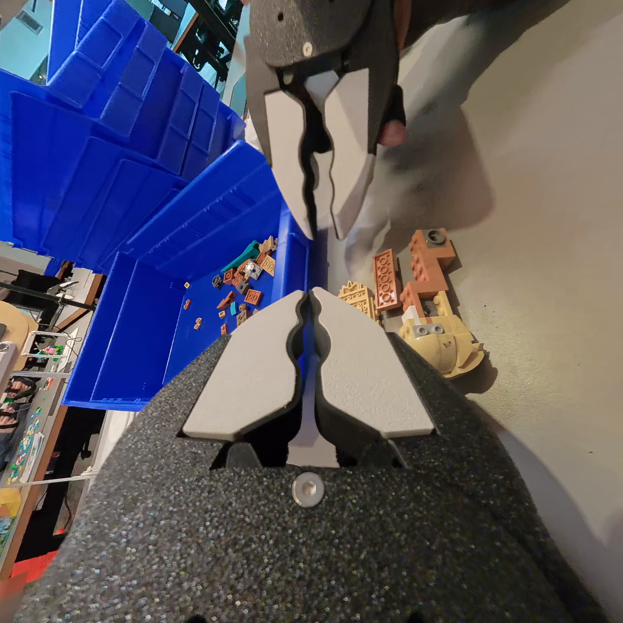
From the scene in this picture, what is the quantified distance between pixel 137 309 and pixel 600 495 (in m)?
0.462

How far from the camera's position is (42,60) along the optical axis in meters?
4.621

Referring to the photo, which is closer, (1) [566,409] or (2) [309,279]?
(1) [566,409]

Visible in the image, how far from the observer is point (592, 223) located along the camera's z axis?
141mm

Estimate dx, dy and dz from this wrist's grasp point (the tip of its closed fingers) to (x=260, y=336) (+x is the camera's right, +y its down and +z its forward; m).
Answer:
(-0.018, 0.019, -0.050)

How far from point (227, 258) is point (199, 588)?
35.7cm

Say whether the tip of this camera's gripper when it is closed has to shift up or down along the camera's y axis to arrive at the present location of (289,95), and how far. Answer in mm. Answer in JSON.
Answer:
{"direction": "up", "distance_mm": 124}

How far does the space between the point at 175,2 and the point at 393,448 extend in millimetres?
5795

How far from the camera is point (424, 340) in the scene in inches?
5.03

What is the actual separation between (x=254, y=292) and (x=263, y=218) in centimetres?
8.3

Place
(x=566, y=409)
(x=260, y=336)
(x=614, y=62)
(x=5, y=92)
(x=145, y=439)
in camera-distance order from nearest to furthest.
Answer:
(x=145, y=439) → (x=260, y=336) → (x=566, y=409) → (x=614, y=62) → (x=5, y=92)

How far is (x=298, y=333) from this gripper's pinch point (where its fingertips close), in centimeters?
4.9

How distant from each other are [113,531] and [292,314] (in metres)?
0.075

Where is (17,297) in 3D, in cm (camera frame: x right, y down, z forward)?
(-194.0, -9.1, 172.6)

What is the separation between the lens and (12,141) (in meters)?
0.247

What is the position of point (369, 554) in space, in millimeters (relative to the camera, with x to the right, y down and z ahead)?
(9, 39, 42)

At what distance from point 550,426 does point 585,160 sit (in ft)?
0.497

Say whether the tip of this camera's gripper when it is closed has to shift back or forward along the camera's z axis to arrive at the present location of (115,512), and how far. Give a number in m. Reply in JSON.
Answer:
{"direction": "back", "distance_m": 0.094}

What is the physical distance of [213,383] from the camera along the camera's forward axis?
76mm

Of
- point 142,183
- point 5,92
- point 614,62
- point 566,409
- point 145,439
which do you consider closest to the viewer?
point 145,439

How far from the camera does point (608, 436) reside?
11.5 cm

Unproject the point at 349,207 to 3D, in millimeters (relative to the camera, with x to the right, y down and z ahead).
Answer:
(26, -69, 175)

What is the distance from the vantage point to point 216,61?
10.284 feet

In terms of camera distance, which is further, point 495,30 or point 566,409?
point 495,30

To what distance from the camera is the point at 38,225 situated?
1.148ft

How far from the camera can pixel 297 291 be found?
0.399 ft
